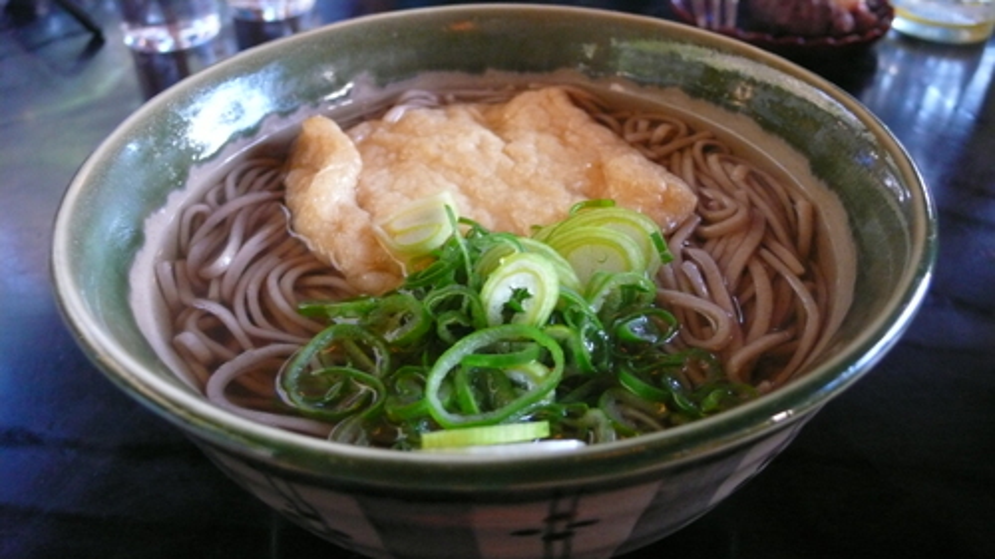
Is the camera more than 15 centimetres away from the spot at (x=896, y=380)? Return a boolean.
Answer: true
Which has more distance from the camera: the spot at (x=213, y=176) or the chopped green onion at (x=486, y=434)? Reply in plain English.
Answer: In this photo, of the chopped green onion at (x=486, y=434) and the spot at (x=213, y=176), the more distant one is the spot at (x=213, y=176).
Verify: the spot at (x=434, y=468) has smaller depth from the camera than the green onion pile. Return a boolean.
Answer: true
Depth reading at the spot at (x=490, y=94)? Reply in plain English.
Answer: From the lens, the spot at (x=490, y=94) is about 36.0 centimetres away.
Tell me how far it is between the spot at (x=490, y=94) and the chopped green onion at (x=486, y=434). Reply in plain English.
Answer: The actual distance between the spot at (x=490, y=94) and the chopped green onion at (x=486, y=434) is close to 16.2 centimetres.
